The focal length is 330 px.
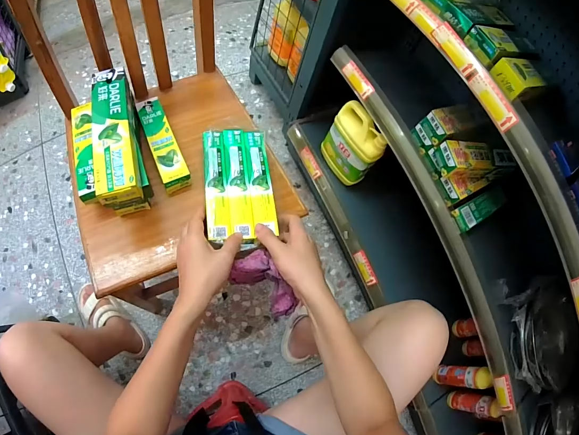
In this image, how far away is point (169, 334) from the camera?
0.34 metres

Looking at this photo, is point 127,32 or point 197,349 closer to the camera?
point 127,32

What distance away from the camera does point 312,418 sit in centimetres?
47.3

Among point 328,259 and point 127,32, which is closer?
point 127,32

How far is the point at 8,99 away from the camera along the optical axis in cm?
88.4

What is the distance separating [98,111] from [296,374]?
31.09 inches

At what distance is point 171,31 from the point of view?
1.21m

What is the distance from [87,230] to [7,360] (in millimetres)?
252

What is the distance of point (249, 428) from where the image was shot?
1.541 ft

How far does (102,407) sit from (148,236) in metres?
0.29

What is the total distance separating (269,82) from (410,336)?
895mm

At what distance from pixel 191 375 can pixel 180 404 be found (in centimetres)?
9.1

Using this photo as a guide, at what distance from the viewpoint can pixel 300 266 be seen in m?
0.42

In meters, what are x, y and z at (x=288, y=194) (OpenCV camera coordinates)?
(-0.002, -0.039, 0.548)

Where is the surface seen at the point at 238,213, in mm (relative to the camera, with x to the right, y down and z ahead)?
(-74, -7, 470)

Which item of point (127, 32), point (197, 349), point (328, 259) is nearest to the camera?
point (127, 32)

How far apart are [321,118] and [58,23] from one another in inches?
54.37

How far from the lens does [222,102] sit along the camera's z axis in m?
0.62

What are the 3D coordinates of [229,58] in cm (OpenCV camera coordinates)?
(-22.3, -64.5, 119.6)

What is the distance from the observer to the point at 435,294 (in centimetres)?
87.2

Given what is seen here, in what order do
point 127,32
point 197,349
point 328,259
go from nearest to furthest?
point 127,32 < point 197,349 < point 328,259

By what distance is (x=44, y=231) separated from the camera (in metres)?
0.81
